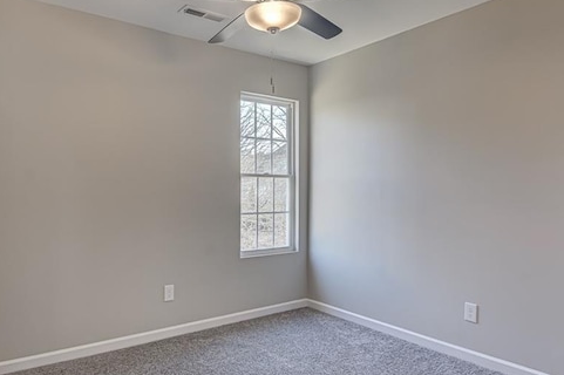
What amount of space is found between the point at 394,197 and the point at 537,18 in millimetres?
1528

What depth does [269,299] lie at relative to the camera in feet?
13.1

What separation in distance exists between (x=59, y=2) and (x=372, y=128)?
2.58m

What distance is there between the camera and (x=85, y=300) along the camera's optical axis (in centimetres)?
290

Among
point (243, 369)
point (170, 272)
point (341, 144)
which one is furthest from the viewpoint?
point (341, 144)

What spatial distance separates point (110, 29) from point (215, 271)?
2090 millimetres

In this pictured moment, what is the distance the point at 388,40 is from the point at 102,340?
10.6 ft

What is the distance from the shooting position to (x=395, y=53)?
351 centimetres

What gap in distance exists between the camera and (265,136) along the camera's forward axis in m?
4.08

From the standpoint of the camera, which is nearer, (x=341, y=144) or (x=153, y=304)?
(x=153, y=304)

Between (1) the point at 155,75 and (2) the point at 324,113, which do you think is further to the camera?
(2) the point at 324,113

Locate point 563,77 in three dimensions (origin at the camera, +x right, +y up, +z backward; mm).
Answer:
(1635, 641, -2602)

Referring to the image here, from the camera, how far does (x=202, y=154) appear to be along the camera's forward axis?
11.6 ft

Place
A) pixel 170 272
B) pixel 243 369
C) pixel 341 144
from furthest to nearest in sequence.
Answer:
pixel 341 144 > pixel 170 272 > pixel 243 369

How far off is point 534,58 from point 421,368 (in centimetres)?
210

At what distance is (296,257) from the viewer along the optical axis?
4.22m

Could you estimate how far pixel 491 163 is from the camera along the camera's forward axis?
292 centimetres

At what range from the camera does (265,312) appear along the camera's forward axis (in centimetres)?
394

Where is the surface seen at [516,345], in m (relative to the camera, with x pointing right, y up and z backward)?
(1.47, -1.00, -2.80)

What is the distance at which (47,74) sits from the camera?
2.75 m

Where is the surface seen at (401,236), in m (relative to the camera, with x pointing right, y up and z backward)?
(0.95, -0.39, -3.48)

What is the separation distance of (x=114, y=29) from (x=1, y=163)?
125 centimetres

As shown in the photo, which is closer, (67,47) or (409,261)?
(67,47)
